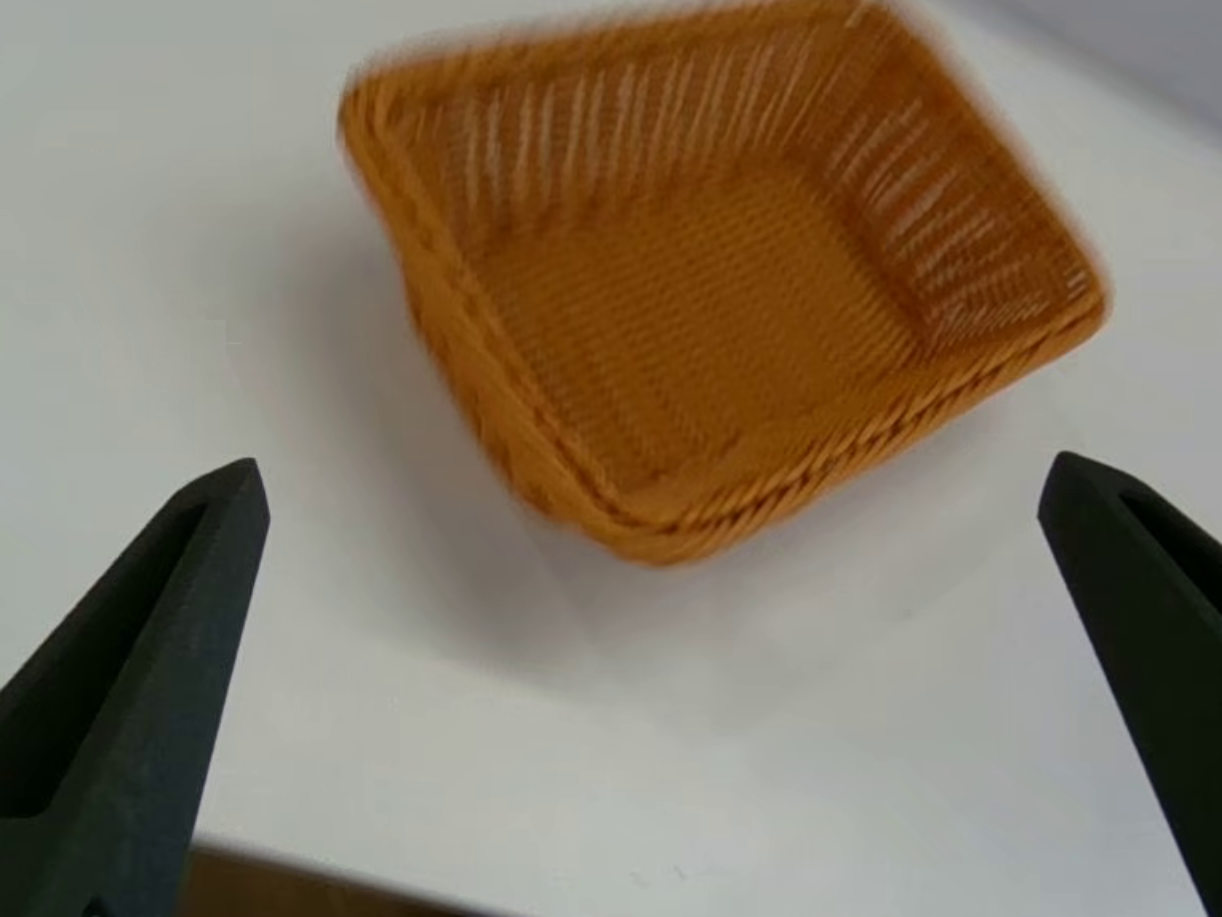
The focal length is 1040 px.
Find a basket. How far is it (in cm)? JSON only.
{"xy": [715, 263], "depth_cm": 47.3}
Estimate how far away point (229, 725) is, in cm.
32.4
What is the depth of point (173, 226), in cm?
37.1
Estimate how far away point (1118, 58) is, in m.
0.673
